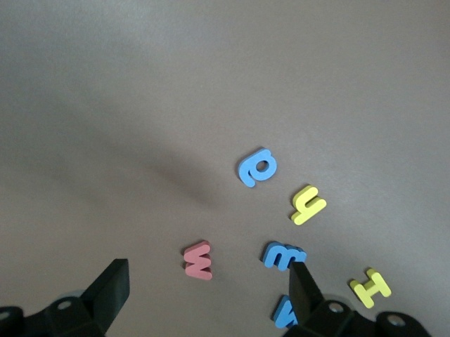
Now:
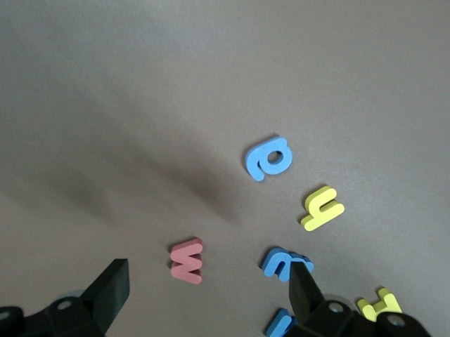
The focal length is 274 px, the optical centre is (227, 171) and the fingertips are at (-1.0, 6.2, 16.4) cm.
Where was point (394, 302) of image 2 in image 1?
[381, 280]
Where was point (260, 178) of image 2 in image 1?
[252, 184]
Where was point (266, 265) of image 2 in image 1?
[266, 257]
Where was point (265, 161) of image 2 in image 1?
[254, 170]
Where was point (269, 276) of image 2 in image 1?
[269, 267]
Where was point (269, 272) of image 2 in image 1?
[269, 264]
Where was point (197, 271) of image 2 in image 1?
[207, 268]
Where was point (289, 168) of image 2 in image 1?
[275, 174]
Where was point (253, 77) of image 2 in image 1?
[236, 101]
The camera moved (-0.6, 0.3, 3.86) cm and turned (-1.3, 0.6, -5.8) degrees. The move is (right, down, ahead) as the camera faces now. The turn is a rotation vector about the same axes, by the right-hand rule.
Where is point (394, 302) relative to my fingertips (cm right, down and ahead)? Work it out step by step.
Same point in image 1: (381, 280)
Lens distortion: small
With the camera's turn undone = (381, 280) rotated by (1.3, -0.6, 5.8) degrees = (365, 287)
Parallax in x = 365 - 394 = -29 px
Pixels from centre = 365 - 227 = 138 px
Depth = (focal length * move right - pixels from centre * move ahead) / parallax = (274 * (-0.6) - 138 * 3.86) / (-29) = (-164.4 - 532.68) / (-29) = -697.08 / (-29) = 24.0 cm
Right of the camera: about 14.8 cm
Down from the camera: about 11.7 cm
From the fingertips = (right, down, depth) - fingertips = (14.8, 11.7, 24.0) - (-1.0, 6.2, 16.4) = (15.8, 5.5, 7.6) cm
If I closed now, would that point be between the fingertips? no
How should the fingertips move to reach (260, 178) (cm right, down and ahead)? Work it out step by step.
Same point in image 1: (252, 184)
Lens distortion: small
With the camera's turn undone = (252, 184) rotated by (1.3, -0.6, 5.8) degrees = (248, 180)
Parallax in x = 248 - 260 = -12 px
Pixels from centre = 248 - 227 = 21 px
Depth = (focal length * move right - pixels from centre * move ahead) / parallax = (274 * (-0.6) - 21 * 3.86) / (-12) = (-164.4 - 81.06) / (-12) = -245.46 / (-12) = 20.5 cm
Right of the camera = (x - centre x) * depth / focal length = (260 - 227) * 20.5 / 274 = 2.5 cm
Down from the camera = (y - centre y) * depth / focal length = (178 - 171) * 20.5 / 274 = 0.5 cm
From the fingertips = (right, down, depth) - fingertips = (2.5, 0.5, 20.5) - (-1.0, 6.2, 16.4) = (3.5, -5.7, 4.1) cm
If I closed now, would that point be between the fingertips? no
